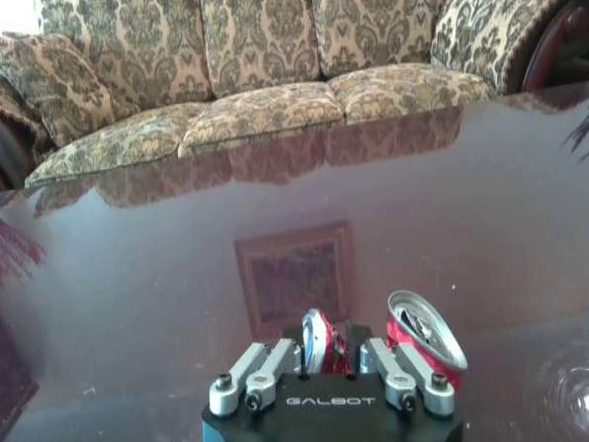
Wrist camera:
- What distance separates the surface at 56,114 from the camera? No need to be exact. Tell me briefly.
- From the lens, the surface at 56,114 is about 1.20 meters away.
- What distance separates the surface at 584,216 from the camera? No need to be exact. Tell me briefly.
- From the lens, the surface at 584,216 is about 0.34 meters away.
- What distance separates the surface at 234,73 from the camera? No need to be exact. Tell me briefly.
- From the lens, the surface at 234,73 is about 1.55 meters away.
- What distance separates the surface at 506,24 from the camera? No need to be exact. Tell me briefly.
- From the lens, the surface at 506,24 is about 1.04 meters away.
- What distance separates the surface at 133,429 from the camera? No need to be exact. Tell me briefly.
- From the lens, the surface at 133,429 is about 0.23 meters away.
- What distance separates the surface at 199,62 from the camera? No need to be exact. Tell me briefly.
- From the lens, the surface at 199,62 is about 1.55 meters away.
